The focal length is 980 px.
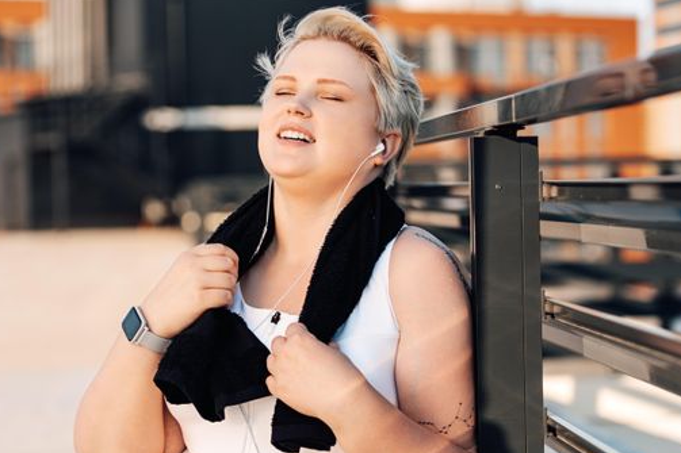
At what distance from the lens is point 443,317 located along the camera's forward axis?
1538mm

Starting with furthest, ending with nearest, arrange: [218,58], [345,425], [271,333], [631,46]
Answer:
[631,46], [218,58], [271,333], [345,425]

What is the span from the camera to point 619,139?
127ft

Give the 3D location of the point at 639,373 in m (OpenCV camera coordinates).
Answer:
(0.35, 0.17, 1.15)

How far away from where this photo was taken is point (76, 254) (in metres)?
16.6

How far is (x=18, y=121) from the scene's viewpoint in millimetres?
23690

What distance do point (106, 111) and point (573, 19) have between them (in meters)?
21.5

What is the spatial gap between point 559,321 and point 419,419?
0.86ft

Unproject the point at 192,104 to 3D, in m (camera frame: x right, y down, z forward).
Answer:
(-3.87, -3.20, 25.70)

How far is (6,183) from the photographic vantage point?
23770mm

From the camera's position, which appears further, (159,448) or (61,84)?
(61,84)

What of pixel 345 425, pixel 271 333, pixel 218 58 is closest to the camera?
pixel 345 425

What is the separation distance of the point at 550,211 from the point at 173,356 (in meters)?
0.62

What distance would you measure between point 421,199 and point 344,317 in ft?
4.59

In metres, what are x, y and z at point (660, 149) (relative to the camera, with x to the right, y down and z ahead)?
(13.76, -3.33, 42.78)

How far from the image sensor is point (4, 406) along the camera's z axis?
15.9 ft

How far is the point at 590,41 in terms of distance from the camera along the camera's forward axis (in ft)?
133

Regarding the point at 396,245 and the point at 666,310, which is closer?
the point at 396,245

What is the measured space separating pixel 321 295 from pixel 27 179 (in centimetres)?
2318

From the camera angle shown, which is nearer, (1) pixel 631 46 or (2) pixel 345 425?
(2) pixel 345 425

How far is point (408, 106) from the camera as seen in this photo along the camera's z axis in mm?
1796

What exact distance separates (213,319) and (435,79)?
128ft

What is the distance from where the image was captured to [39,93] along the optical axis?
27189 mm
